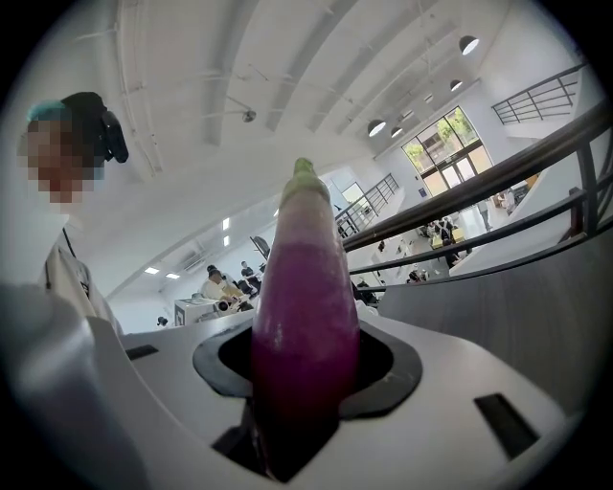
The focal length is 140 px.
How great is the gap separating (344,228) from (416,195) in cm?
464.4

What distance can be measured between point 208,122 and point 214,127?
5.29 inches

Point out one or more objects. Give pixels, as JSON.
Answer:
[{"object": "eggplant", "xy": [306, 315]}]

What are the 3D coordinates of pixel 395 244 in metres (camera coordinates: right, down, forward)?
(2.981, 0.171, 4.496)

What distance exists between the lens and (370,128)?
2.703 metres

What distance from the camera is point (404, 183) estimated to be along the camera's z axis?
5.701m

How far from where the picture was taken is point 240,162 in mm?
2418

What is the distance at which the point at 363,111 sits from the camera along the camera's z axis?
370.5cm

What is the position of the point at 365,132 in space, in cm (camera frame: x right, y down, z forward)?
(247.2, -459.4, 512.6)

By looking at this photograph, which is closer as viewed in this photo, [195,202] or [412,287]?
[412,287]

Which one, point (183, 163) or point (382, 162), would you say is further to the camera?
point (382, 162)

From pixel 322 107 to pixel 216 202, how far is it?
364.6cm

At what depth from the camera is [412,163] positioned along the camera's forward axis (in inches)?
206.14

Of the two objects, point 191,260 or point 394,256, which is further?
point 191,260

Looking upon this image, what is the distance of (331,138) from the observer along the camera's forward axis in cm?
423.6

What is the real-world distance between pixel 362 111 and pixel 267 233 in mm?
6207

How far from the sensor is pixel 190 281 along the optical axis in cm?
511.7

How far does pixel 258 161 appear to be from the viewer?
2.630 m
